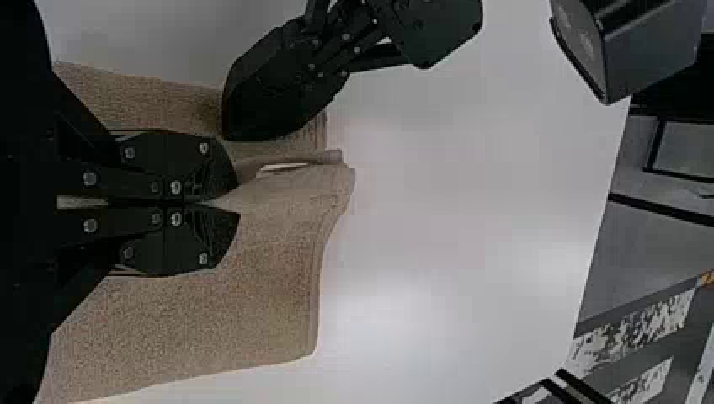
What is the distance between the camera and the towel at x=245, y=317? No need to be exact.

30 centimeters

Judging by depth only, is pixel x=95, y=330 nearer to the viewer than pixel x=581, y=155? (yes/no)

yes

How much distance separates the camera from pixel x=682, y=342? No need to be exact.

349 centimeters

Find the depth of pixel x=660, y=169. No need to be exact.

232 centimeters

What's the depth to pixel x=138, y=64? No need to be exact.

25 centimeters

